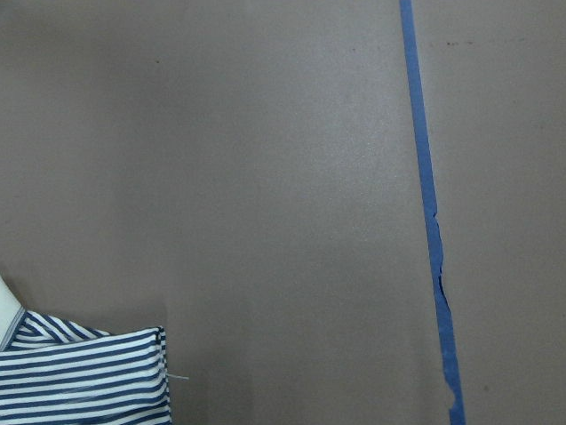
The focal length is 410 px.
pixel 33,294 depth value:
30.5 cm.
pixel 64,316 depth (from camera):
30.0 cm.
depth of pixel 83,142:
33.7 cm.
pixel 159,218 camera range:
31.7 cm.
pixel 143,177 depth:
32.7 cm.
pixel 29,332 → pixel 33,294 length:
2.8 cm.
